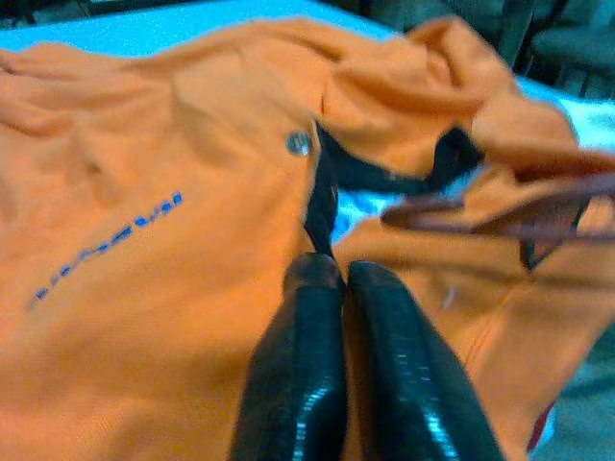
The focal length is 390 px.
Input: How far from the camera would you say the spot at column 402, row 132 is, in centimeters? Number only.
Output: 22.3
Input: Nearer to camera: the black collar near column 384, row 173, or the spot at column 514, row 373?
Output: spot at column 514, row 373
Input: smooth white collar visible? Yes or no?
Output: No
